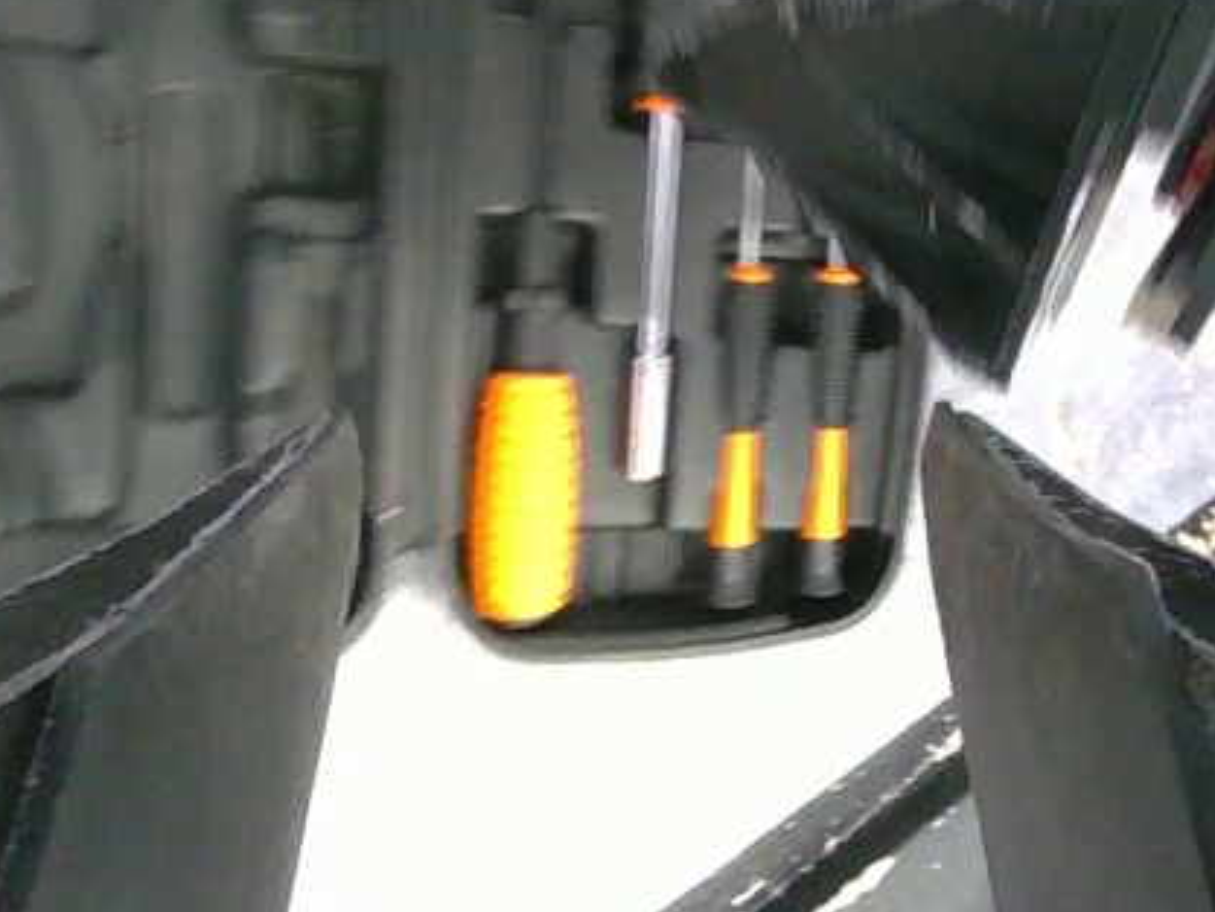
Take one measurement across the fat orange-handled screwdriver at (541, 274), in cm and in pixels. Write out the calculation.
Actual size ~ 15.5 cm
Edges: (516, 626), (559, 27)
Size in the image = sqrt((559 - 516)**2 + (626 - 27)**2) = 601 px
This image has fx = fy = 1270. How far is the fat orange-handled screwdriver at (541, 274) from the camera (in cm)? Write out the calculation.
Depth = focal length * actual size / size in the image = 1270 * 15.5 / 601 = 32.8 cm
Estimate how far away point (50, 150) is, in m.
0.277
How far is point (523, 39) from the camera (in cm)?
32.6
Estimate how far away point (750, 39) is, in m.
0.191
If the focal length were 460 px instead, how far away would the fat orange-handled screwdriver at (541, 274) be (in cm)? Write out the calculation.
Depth = focal length * actual size / size in the image = 460 * 15.5 / 601 = 11.9 cm
